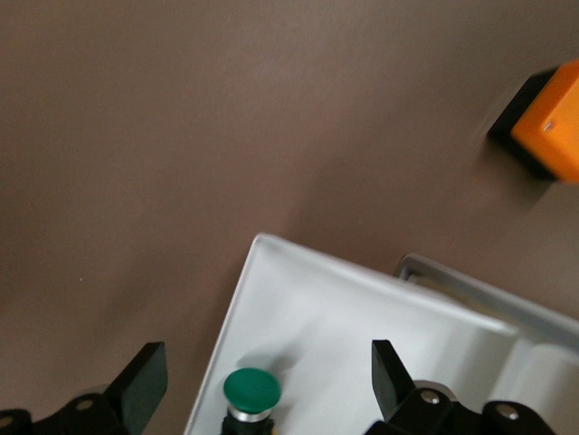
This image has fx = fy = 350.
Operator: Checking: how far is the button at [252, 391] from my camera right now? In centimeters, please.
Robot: 22.6
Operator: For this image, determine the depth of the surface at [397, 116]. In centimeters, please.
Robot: 31.9
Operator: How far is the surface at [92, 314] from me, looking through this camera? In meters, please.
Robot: 0.311
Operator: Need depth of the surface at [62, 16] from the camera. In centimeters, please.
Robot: 27.2
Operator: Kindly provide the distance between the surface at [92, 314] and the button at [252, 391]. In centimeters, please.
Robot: 17.7
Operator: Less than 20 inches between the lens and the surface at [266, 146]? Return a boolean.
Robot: true
